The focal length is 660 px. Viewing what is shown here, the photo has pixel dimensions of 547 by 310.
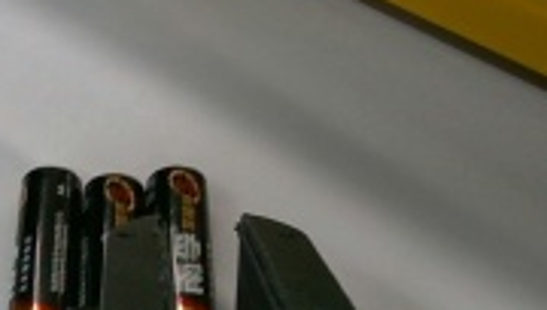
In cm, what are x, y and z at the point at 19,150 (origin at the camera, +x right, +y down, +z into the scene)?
(-6.3, -0.2, 15.8)

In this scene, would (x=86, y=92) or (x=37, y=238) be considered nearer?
(x=37, y=238)

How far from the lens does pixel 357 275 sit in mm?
149

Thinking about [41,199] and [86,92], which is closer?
[41,199]

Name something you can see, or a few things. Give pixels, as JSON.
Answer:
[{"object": "batteries", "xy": [95, 244]}]

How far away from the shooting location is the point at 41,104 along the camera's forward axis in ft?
0.550

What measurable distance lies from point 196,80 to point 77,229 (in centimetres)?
6.0

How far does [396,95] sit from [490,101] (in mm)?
24

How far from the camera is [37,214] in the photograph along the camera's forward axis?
13.4 cm

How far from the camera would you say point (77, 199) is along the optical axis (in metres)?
0.139

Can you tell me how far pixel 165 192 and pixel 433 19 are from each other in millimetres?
94

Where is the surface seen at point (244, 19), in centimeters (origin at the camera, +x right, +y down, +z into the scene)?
(-0.9, -3.8, 19.6)

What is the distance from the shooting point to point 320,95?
0.593 ft

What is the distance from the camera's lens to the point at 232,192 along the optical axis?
15.8 centimetres

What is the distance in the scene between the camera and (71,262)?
12.9 centimetres

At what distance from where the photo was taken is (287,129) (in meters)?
0.172

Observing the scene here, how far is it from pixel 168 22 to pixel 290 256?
11.8cm
